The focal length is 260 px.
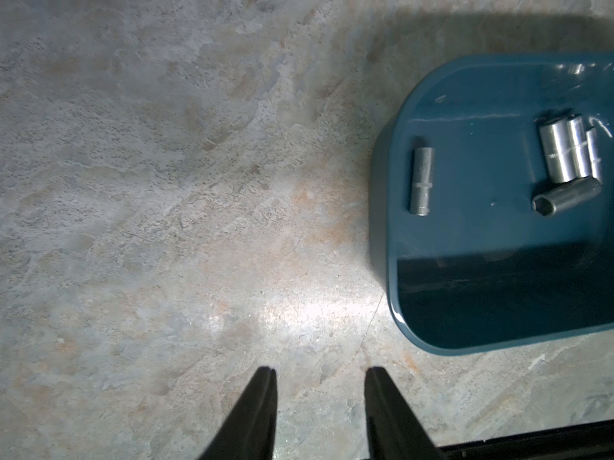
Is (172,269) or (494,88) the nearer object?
(494,88)

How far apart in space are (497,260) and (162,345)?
0.287 m

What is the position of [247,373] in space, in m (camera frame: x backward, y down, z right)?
(-0.218, 0.113, -0.049)

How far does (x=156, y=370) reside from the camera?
8.26 inches

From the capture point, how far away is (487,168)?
20.4 centimetres

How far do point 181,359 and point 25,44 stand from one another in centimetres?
21.8

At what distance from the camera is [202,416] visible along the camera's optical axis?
221 millimetres

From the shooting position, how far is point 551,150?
0.656 feet

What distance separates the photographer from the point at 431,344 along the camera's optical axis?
157 mm

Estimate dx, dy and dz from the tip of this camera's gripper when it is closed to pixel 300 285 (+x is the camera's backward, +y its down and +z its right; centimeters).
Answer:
(-11.5, -0.9, -1.0)

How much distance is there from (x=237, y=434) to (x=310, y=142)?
0.550 feet

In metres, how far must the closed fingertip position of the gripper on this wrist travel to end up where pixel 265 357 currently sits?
0.138

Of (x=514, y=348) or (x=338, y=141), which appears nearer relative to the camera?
(x=338, y=141)

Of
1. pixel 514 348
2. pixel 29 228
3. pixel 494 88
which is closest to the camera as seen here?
pixel 494 88

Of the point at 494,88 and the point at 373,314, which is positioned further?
the point at 373,314

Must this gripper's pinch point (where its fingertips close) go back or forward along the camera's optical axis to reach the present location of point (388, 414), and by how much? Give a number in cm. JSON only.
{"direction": "back", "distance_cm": 2.6}

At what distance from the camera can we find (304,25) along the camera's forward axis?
7.02 inches

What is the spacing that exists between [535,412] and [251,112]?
0.392m

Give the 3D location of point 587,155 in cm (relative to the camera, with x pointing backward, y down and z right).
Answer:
(-20.0, -5.7, 23.1)

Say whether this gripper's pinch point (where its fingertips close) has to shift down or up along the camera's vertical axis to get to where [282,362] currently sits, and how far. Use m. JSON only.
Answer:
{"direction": "down", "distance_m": 0.054}

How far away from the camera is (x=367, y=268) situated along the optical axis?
0.697 ft

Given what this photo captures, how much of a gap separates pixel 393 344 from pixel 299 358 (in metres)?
0.085

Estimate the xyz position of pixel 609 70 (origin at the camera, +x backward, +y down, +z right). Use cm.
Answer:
(-14.2, -8.7, 17.6)

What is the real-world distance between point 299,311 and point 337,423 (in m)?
0.113

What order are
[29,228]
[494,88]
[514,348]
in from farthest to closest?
[514,348] > [29,228] > [494,88]

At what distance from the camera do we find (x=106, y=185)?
0.603 ft

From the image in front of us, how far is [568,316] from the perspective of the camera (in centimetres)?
17.7
